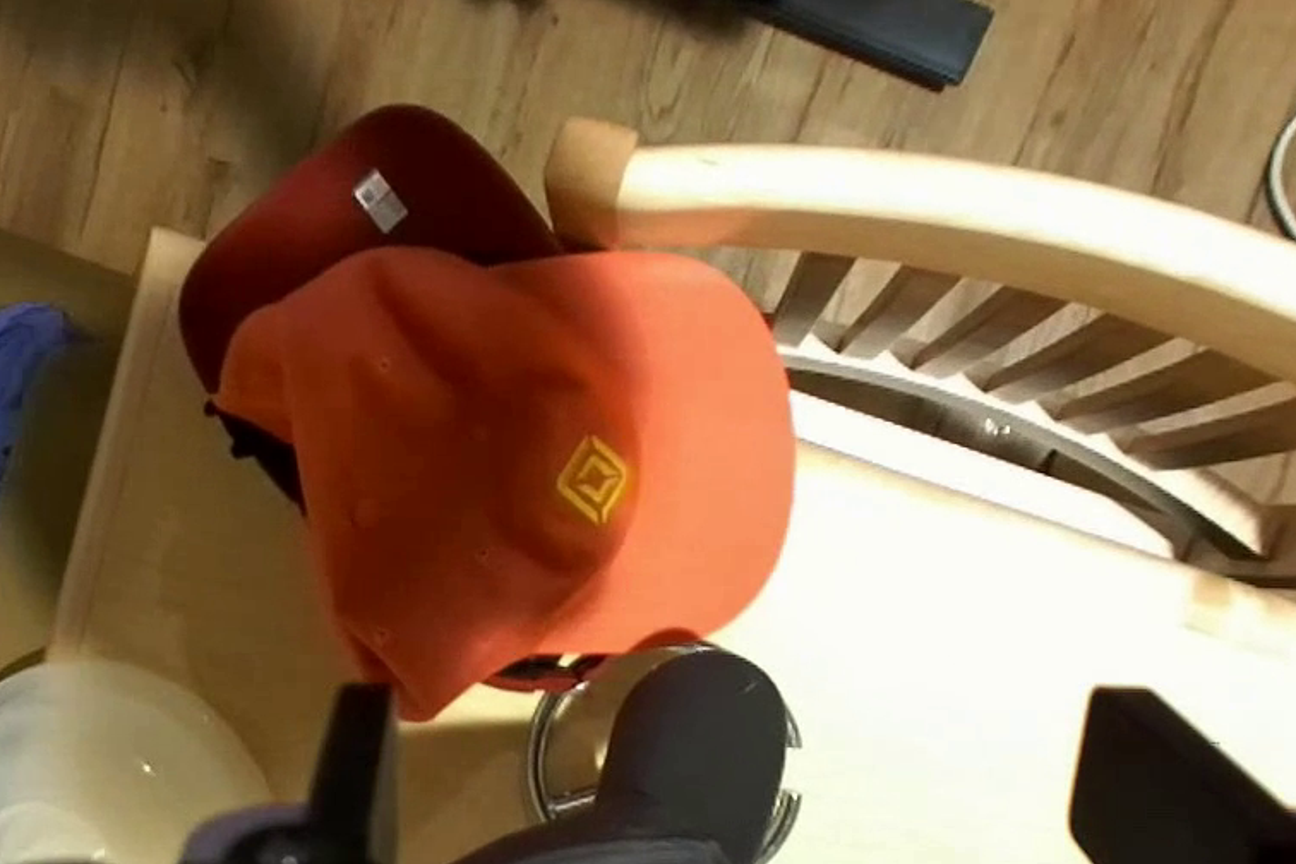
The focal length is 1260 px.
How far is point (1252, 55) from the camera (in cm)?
121.9
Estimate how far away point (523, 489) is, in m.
0.511
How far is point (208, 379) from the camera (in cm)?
56.9
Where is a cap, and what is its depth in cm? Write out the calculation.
Location: (530, 408)
Edge pixels: (306, 511), (780, 368)
Span in the image = √((780 - 306)² + (511 - 368)²) = 495 px
Physical span ≈ 21.3 cm
Distance = focal length × physical span / span in the image = 1260 × 21.3 / 495 = 54.2 cm
